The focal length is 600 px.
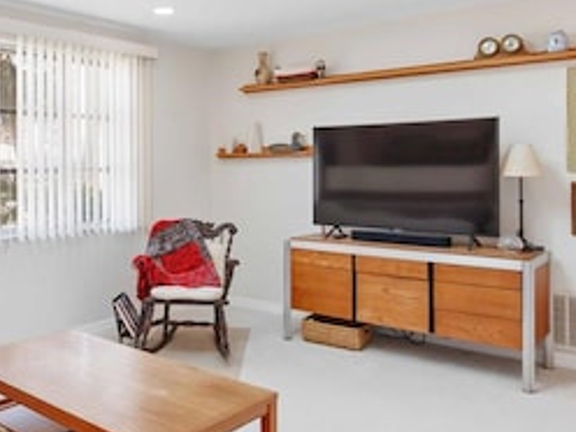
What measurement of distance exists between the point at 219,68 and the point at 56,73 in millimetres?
1811

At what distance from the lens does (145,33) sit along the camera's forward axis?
4.72m

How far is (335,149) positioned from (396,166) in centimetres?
49

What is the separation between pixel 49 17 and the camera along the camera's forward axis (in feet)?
13.0

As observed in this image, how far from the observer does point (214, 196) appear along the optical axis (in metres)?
5.63

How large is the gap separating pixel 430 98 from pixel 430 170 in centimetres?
59

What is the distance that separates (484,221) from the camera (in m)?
4.08

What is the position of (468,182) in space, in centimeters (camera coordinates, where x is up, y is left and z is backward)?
(24, -110, -414)

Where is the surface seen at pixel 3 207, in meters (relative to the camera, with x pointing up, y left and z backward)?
(0.06, 1.93, -3.80)

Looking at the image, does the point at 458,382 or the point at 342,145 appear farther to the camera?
the point at 342,145

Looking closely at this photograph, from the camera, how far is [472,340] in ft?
12.9

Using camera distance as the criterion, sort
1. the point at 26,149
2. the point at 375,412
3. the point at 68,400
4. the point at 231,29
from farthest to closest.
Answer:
1. the point at 231,29
2. the point at 26,149
3. the point at 375,412
4. the point at 68,400

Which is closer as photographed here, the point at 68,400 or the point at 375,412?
the point at 68,400

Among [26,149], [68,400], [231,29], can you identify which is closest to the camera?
[68,400]

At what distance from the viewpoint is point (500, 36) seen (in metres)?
4.25

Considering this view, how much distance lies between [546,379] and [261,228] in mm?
2373

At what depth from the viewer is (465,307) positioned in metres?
3.92

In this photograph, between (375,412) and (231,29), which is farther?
(231,29)

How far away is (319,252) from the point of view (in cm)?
443

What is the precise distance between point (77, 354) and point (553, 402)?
98.5 inches

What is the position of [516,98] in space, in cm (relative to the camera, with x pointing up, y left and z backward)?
(80, -144, -425)

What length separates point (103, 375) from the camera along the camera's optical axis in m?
2.48

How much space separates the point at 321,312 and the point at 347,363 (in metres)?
0.46
